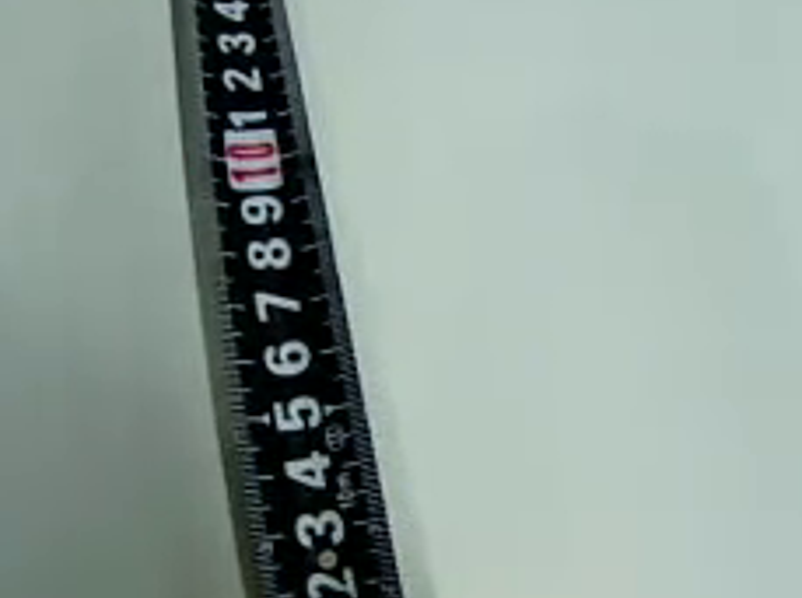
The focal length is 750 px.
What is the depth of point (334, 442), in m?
0.12
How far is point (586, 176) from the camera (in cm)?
15.4
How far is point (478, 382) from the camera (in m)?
0.14
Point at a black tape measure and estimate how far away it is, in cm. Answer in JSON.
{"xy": [288, 393], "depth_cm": 12.4}
